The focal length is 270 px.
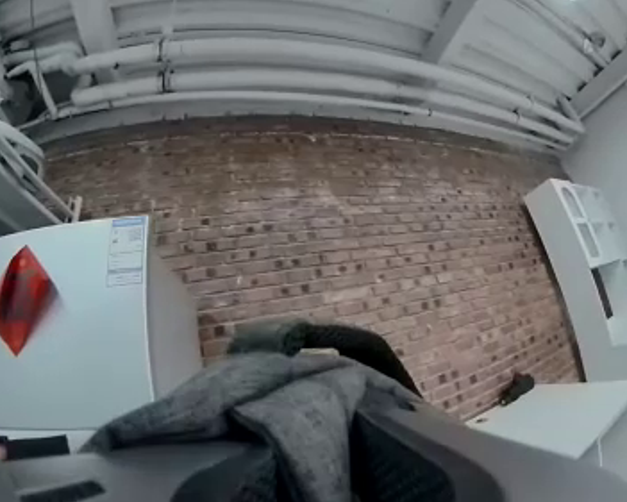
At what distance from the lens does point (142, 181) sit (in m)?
1.201

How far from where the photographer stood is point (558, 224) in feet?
4.470

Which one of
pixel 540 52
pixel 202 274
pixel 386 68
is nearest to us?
pixel 202 274

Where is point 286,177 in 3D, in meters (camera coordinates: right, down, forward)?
(-0.137, -0.368, 1.346)

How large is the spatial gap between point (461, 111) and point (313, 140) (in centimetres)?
114.4

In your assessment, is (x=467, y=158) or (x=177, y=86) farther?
(x=467, y=158)

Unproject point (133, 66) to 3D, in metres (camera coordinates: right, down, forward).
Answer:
(-0.876, -0.885, 1.067)

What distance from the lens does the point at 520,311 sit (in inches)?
51.02

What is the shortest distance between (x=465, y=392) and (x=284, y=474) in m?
1.357

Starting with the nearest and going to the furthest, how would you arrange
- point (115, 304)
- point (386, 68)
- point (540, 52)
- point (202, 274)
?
point (115, 304)
point (202, 274)
point (386, 68)
point (540, 52)

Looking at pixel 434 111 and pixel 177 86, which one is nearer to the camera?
pixel 177 86

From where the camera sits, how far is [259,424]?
76 mm

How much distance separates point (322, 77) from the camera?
1299 mm

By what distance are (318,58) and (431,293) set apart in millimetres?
1289

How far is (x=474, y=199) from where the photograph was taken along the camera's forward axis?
61.79 inches

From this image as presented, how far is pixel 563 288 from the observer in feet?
4.367

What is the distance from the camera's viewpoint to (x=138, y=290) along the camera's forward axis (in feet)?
1.405

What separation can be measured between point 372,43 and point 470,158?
3.429 feet

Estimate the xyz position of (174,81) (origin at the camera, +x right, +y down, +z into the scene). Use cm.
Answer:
(-67.8, -81.5, 114.3)

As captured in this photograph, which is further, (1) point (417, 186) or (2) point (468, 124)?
(2) point (468, 124)

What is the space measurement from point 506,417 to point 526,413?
0.087m

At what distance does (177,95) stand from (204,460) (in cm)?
154.4

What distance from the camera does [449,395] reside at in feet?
3.399
